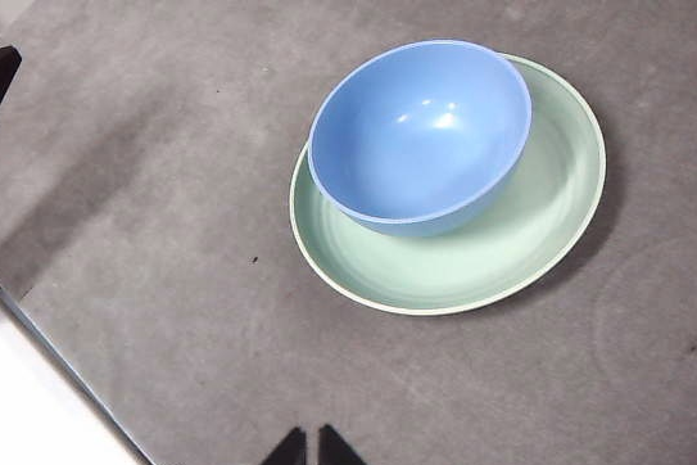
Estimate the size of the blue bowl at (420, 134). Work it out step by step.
True size: about 13.4 cm
Edges: (364, 224), (473, 43)
Size in the image = sqrt((473 - 364)^2 + (224 - 43)^2) = 211 px
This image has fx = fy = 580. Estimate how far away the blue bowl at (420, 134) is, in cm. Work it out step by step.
Distance from the camera = focal length * true size / size in the image = 580 * 13.4 / 211 = 36.8 cm
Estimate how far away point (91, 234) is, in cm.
49.4
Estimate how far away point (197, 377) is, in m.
0.41
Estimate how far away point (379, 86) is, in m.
0.40
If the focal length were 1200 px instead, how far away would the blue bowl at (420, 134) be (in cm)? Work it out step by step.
Distance from the camera = focal length * true size / size in the image = 1200 * 13.4 / 211 = 76.2 cm
